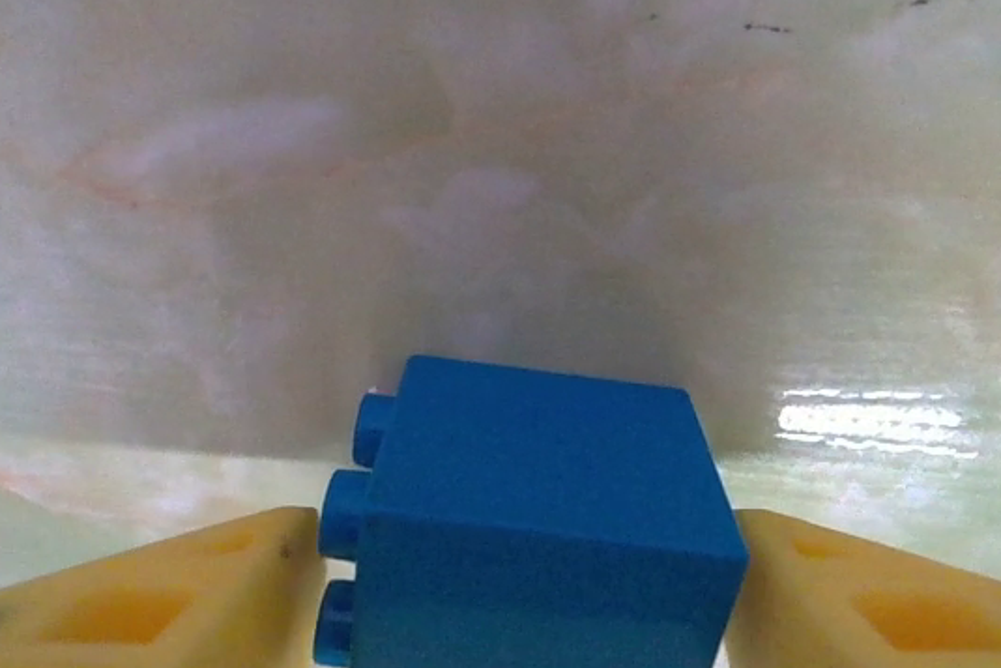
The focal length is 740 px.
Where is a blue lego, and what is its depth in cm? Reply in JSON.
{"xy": [541, 539], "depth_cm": 7.2}
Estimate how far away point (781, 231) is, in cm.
9.2
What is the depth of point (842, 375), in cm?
9.9
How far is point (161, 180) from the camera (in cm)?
9.2
